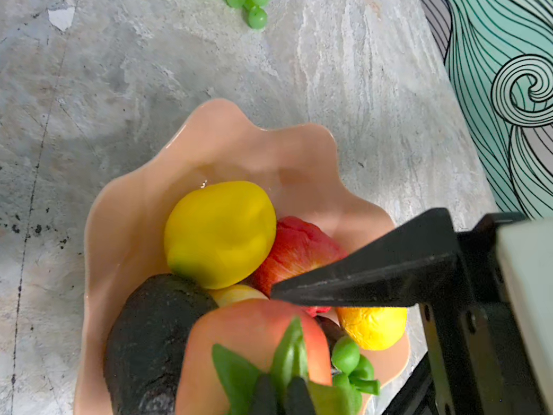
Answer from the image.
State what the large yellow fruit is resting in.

In the wavy-edged pink bowl

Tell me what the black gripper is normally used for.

It is used for grasping and moving objects.

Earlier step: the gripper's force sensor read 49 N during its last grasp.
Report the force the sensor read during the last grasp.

49 N

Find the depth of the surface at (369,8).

0.485m

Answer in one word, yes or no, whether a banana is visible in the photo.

No

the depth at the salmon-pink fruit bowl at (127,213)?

0.202m

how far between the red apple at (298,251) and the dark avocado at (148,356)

0.115m

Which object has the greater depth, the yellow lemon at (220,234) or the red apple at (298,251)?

the red apple

